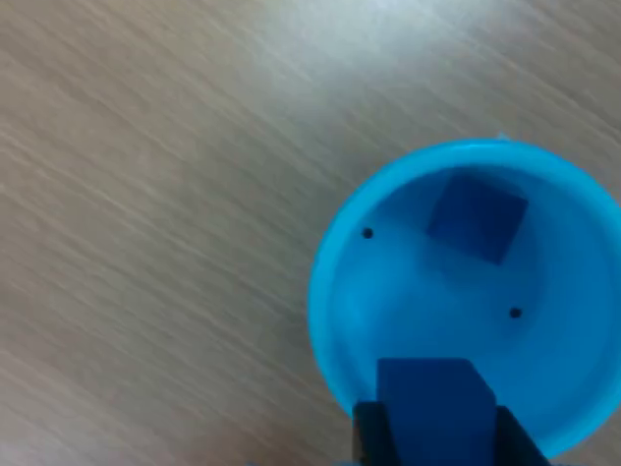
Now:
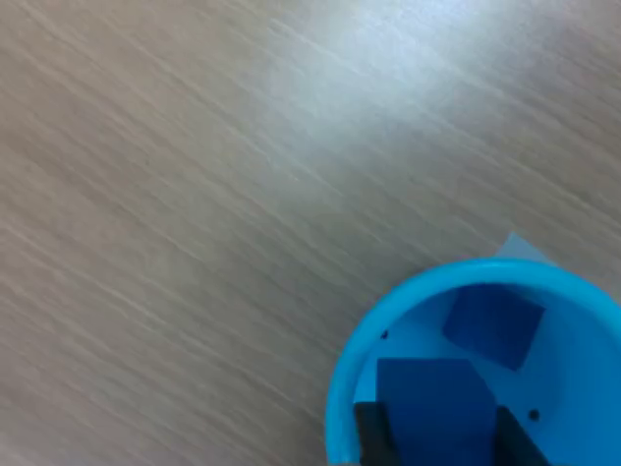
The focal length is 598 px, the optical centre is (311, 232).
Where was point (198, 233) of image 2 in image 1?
[180, 131]
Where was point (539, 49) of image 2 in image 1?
out of view
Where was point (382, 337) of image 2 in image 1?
[365, 236]
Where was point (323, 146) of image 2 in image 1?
[307, 41]
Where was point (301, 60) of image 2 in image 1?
out of view
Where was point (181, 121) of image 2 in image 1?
[161, 13]
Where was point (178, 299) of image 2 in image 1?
[161, 197]
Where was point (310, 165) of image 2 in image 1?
[292, 60]
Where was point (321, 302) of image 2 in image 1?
[304, 201]
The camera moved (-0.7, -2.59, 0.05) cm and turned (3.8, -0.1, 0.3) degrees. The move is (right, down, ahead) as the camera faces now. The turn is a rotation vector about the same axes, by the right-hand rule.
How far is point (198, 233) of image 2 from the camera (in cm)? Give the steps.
Match in image 1: (180, 131)
Lens distortion: small
Without the rotation = (180, 131) rotated by (-3.8, 0.1, -0.3) degrees = (182, 172)
Disparity in y = 172 - 233 = -61 px
Pixels from centre = 172 - 232 = -60 px
Depth = (focal length * move down - pixels from centre * move ahead) / disparity = (598 * (-2.59) - (-60) * 0.05) / (-61) = (-1548.82 - (-3)) / (-61) = -1545.82 / (-61) = 25.3 cm
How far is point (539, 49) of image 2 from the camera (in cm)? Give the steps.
Match in image 1: out of view, so can't triangulate
Estimated depth ≈ 24.5 cm
